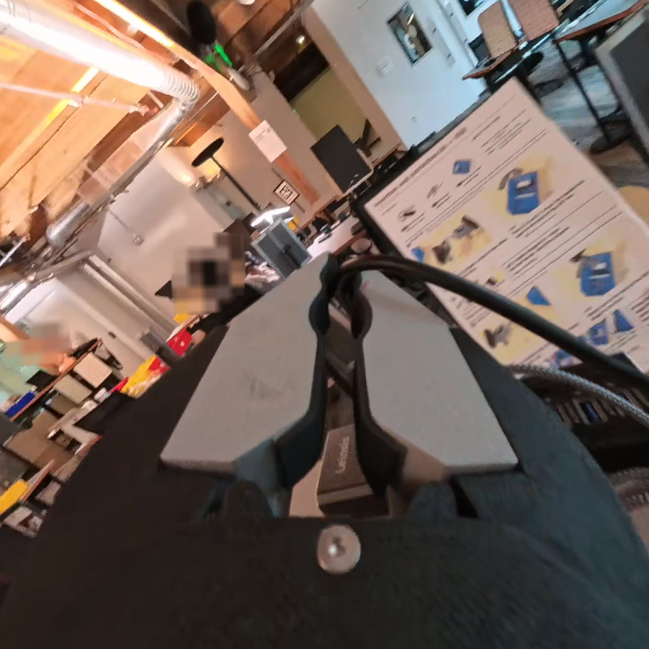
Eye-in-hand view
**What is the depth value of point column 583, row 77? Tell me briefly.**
Somewhere near 3538 millimetres.

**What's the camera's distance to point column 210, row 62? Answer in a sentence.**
The depth is 4040 millimetres.

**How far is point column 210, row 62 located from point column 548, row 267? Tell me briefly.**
Around 4867 millimetres, point to point.

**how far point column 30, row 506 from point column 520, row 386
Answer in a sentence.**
It's about 4886 millimetres.

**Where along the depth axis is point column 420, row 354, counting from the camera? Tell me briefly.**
87 millimetres, roughly.

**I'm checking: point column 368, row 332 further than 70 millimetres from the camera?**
yes

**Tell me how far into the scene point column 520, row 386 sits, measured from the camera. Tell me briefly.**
Estimated at 78 millimetres.

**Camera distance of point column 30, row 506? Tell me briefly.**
Depth: 3770 millimetres.

